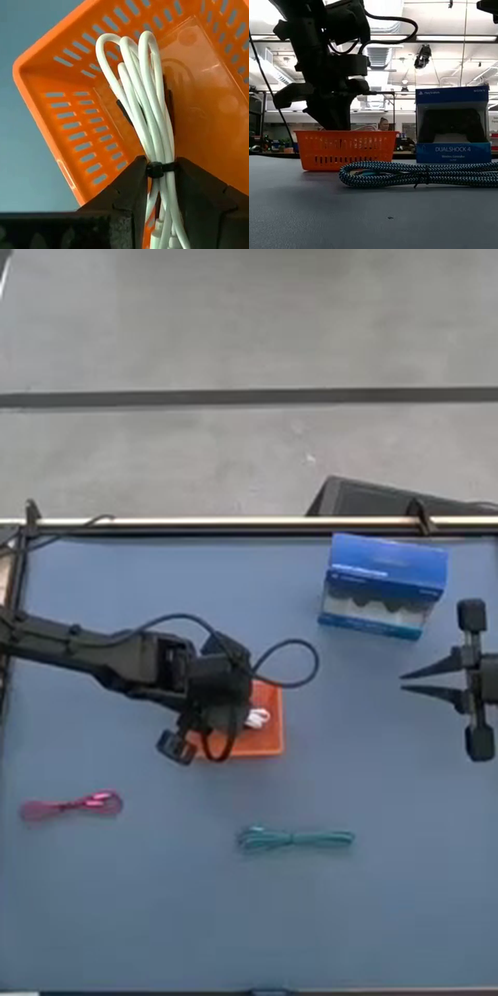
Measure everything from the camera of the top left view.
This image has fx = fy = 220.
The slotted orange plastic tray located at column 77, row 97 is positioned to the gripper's left.
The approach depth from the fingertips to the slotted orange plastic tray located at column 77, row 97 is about 53 millimetres.
